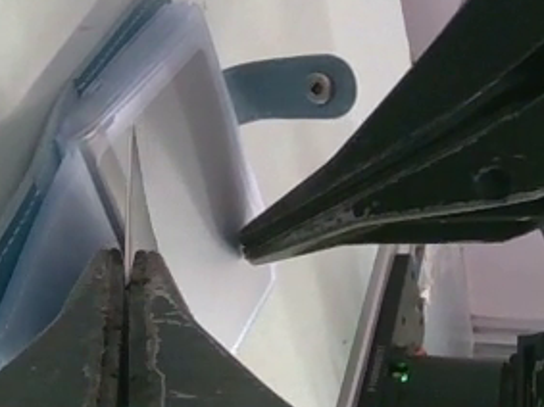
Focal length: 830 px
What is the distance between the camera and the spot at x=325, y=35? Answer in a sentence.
The distance from the camera to the spot at x=325, y=35 is 16.5 inches.
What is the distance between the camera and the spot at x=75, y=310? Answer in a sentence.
The distance from the camera to the spot at x=75, y=310 is 4.3 inches.
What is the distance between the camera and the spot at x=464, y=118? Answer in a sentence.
The distance from the camera to the spot at x=464, y=118 is 7.7 inches.
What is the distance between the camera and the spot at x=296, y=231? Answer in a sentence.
The distance from the camera to the spot at x=296, y=231 is 9.0 inches.
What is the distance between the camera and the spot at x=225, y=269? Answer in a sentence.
The distance from the camera to the spot at x=225, y=269 is 9.4 inches.
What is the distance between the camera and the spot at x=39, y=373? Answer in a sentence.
The distance from the camera to the spot at x=39, y=373 is 3.4 inches.
